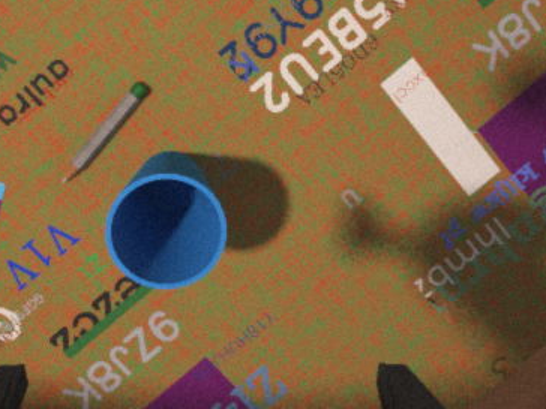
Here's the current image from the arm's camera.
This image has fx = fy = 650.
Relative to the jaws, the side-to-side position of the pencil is 0.084 meters to the left.
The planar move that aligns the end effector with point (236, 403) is 0.003 meters to the right and 0.301 meters down.
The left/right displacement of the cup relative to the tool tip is 0.043 meters to the left.
